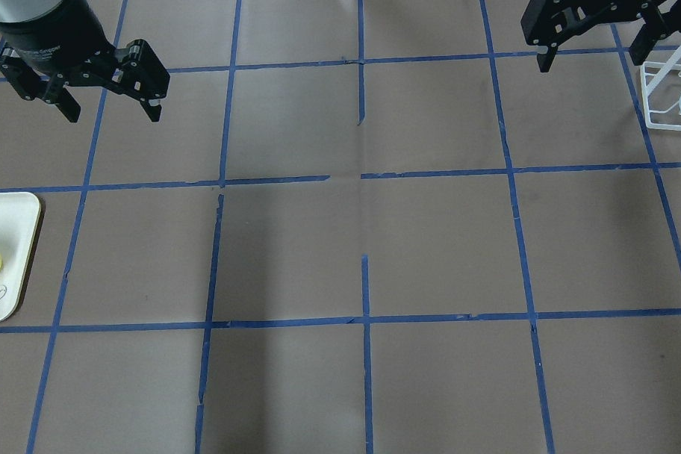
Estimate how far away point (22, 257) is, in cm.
85.2
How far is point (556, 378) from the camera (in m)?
0.739
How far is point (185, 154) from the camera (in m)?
0.919
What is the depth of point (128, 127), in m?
0.949
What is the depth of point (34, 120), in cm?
97.0
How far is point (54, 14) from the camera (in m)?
0.439
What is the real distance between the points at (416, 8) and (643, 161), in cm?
50.0
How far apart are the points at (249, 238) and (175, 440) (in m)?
0.307
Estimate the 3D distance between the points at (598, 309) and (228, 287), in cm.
56.1
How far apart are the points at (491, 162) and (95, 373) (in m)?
0.701
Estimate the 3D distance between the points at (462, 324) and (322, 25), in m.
0.622
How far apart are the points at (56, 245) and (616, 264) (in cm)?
89.8
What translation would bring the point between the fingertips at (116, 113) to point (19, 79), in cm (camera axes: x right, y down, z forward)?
-6.3, -2.4, -7.0
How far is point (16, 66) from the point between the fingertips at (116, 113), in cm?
10.5
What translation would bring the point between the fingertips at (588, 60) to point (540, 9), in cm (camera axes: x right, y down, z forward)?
-7.5, -2.5, -7.6
